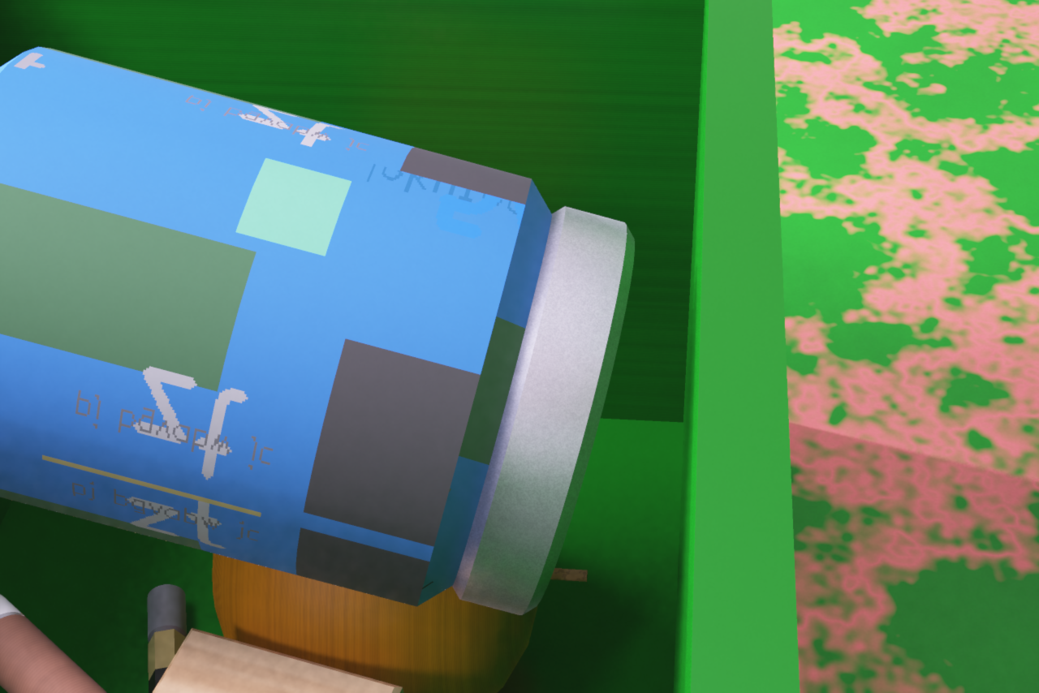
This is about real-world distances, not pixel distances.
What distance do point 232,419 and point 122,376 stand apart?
1.8 cm

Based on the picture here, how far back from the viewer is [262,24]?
35.4cm

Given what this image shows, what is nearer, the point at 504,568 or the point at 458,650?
the point at 504,568

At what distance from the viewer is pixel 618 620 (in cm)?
36.9

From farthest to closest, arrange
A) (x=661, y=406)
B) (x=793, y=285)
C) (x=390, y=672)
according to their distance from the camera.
(x=793, y=285) → (x=661, y=406) → (x=390, y=672)

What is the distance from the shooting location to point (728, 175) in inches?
8.59

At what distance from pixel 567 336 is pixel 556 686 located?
14.2 centimetres

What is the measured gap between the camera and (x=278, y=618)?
0.30m

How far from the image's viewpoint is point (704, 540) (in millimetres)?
165

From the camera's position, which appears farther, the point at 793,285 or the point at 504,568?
the point at 793,285

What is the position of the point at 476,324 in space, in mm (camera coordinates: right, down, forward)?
(-7, -3, 233)

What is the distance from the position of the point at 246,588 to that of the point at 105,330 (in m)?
0.09

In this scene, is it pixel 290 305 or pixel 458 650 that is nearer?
pixel 290 305

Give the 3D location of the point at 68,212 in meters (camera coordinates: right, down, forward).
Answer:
(-0.069, -0.021, 0.232)

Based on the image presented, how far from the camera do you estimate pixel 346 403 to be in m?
0.23

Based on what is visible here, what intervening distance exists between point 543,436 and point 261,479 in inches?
1.76

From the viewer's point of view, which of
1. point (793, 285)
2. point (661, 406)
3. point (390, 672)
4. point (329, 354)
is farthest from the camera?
point (793, 285)

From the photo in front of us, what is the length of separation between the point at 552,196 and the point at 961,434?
136mm

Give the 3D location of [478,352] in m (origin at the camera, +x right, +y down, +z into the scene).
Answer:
(-0.006, 0.001, 0.233)

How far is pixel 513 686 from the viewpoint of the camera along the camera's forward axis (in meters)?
0.35

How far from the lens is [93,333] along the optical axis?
23.1cm

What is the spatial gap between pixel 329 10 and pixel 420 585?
157 millimetres

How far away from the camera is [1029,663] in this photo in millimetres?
359
